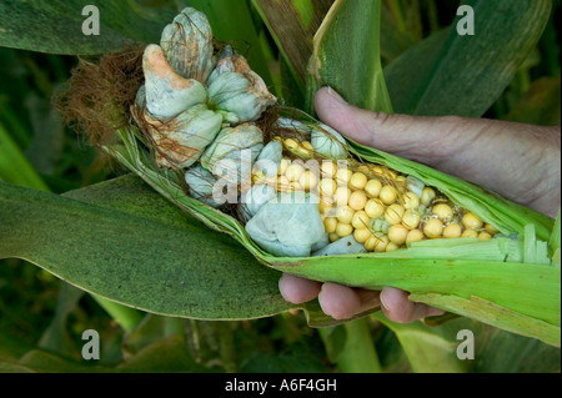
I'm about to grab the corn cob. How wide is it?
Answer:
67 millimeters
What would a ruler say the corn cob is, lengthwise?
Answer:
229 millimeters
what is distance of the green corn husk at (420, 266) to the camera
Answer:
411 millimeters
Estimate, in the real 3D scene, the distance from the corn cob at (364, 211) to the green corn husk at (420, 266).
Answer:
45 millimeters
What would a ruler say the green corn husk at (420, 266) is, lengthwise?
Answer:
222 millimeters
